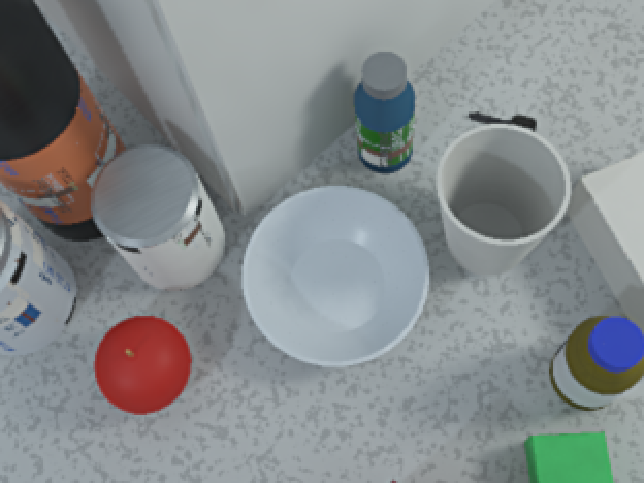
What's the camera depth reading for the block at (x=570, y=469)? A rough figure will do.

59 centimeters

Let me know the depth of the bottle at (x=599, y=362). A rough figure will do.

54 centimeters

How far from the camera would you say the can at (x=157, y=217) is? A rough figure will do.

58 centimeters

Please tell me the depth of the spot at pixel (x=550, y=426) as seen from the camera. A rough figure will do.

63 centimeters

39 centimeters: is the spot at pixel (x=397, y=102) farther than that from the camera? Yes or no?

Yes

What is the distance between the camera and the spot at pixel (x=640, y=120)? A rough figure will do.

70 centimeters

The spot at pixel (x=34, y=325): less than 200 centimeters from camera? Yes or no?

Yes

